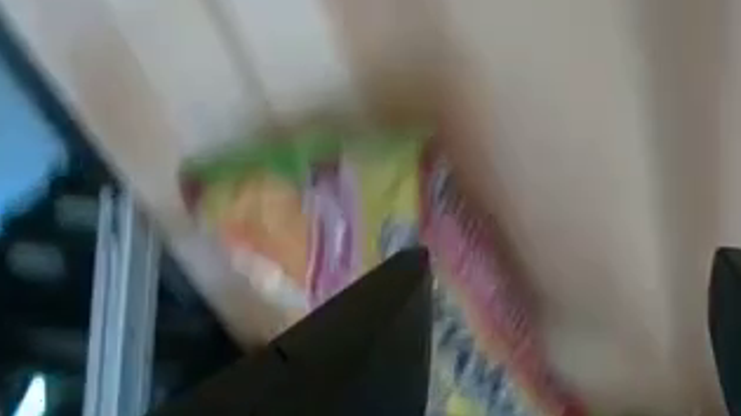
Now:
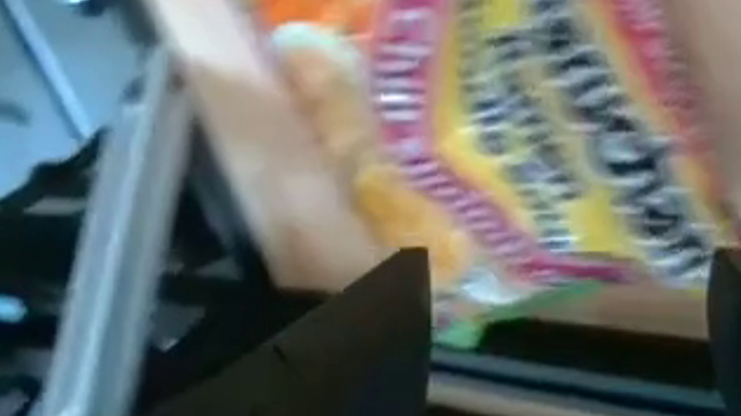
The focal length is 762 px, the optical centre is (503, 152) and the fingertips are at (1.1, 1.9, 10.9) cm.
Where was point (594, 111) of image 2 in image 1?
[457, 339]
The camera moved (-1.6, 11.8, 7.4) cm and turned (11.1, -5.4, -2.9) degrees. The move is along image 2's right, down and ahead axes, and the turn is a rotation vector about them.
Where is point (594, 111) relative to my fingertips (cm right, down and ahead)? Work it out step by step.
Match in image 1: (457, 339)
Lens distortion: small
With the camera's turn undone = (457, 339) rotated by (-11.1, 5.4, 2.9) degrees = (514, 504)
Disparity in y = 504 - 111 = 393 px
Pixels from centre = 504 - 152 = 352 px
Depth = (focal length * move down - pixels from centre * move ahead) / disparity = (762 * 11.8 - 352 * 7.4) / 393 = (8991.6 - 2604.8) / 393 = 6386.8 / 393 = 16.3 cm
Right of the camera = (x - centre x) * depth / focal length = (594 - 503) * 16.3 / 762 = 1.9 cm
Down from the camera = (y - centre y) * depth / focal length = (111 - 152) * 16.3 / 762 = -0.9 cm
Offset = (right, down, depth) - fingertips = (1.9, -0.9, 16.3) - (1.1, 1.9, 10.9) = (0.8, -2.8, 5.4) cm
Is that point where the fingertips would close? no
